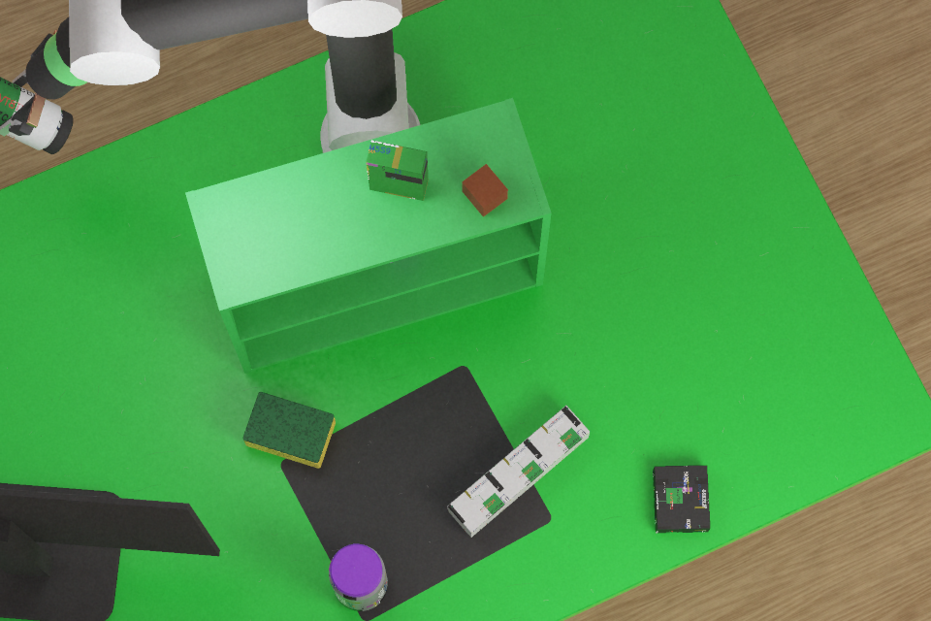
I want to know how far point (375, 131) is from the camera. (in feet) A rough figure will do. Answer in a sentence.
The depth is 9 feet.
i need the depth for the block near (484, 190)
(in feet) A rough figure will do. Tell me briefly.
Roughly 8 feet.
Compute the norm of the vector from point (114, 535) to the jar near (358, 577). (in feet) A rough figure will do. Tell me briefly.
About 1 foot, straight-line.
